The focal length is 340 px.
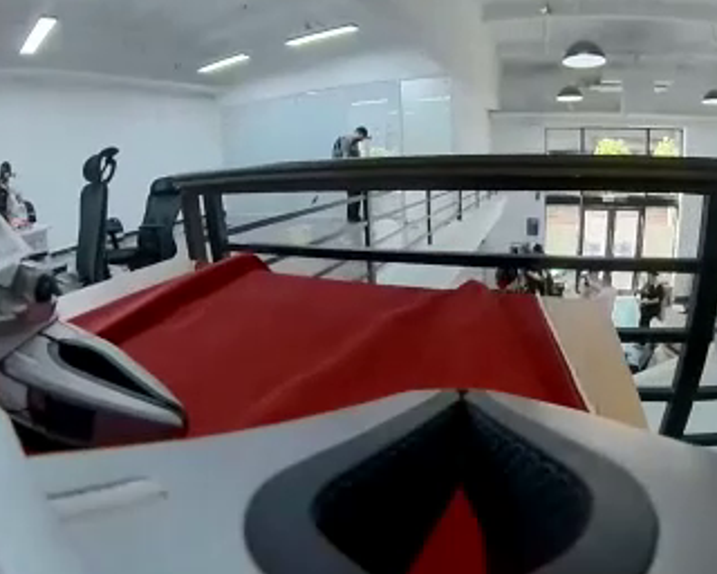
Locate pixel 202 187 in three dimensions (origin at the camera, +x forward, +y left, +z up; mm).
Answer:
(1098, 522, 307)

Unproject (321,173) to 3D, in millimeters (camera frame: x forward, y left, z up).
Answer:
(841, 101, 279)

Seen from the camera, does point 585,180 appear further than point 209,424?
Yes

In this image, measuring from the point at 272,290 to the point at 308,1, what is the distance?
5.850 m

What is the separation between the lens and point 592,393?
1.049 ft

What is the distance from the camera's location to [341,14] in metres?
4.732

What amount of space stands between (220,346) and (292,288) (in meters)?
0.250

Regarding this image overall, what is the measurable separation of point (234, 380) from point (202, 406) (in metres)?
0.058

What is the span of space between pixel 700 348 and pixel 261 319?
3.138 ft

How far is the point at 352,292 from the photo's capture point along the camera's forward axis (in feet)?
2.346

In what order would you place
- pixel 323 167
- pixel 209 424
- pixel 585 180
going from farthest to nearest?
pixel 323 167
pixel 585 180
pixel 209 424

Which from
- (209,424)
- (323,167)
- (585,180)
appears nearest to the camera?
(209,424)

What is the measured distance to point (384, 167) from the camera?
0.754m

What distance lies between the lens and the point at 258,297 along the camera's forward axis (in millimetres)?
745

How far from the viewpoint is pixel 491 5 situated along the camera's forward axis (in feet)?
12.845

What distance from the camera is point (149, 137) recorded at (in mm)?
5924

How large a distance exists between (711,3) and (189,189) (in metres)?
6.500

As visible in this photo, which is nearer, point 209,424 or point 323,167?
point 209,424

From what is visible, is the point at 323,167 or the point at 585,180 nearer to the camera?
the point at 585,180

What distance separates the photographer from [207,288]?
0.790 m

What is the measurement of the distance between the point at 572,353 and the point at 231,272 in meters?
0.769

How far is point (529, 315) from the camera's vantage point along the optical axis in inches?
20.43

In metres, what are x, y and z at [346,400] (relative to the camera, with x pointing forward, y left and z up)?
(0.400, 0.017, -0.130)
